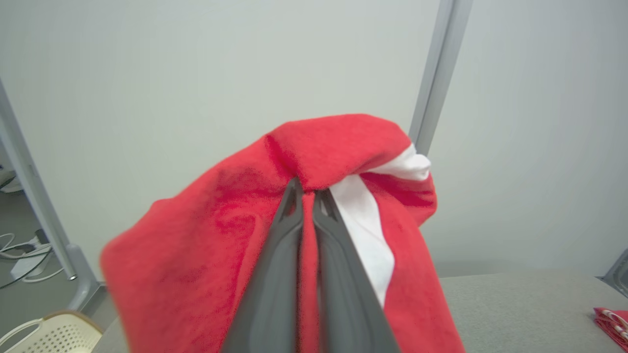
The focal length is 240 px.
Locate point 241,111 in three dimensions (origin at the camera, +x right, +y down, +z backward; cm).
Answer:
(-17.0, -14.1, -57.0)

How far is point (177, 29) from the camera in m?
0.489

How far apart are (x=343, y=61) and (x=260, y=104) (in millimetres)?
214

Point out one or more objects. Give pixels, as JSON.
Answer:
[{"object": "held garment", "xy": [196, 254]}]

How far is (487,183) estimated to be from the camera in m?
0.708

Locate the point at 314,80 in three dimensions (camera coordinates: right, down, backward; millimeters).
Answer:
(2, -209, -555)

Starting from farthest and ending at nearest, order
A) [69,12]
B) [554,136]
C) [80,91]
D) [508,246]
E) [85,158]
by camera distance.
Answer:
[508,246]
[554,136]
[85,158]
[80,91]
[69,12]

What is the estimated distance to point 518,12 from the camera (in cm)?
51.9

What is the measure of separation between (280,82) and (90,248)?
0.772 m

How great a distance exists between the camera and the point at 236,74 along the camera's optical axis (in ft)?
1.761

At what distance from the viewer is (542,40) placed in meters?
0.545

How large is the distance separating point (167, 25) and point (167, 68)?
0.086 m

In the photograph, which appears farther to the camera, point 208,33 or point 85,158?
point 85,158

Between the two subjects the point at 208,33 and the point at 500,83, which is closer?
the point at 208,33

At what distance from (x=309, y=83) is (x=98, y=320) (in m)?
0.948

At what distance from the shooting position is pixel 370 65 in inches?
21.67

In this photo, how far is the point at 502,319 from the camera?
1.403 feet

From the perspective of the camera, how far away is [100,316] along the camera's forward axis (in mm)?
720
